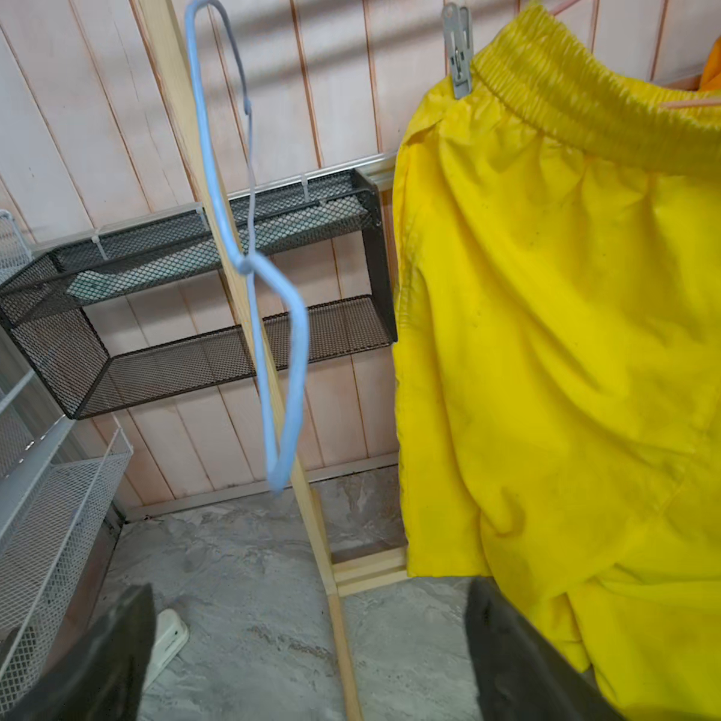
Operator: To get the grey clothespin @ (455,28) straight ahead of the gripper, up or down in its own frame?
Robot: up
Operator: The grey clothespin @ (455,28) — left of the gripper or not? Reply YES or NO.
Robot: NO.
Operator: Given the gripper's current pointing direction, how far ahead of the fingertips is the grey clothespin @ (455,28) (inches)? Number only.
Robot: 11.4
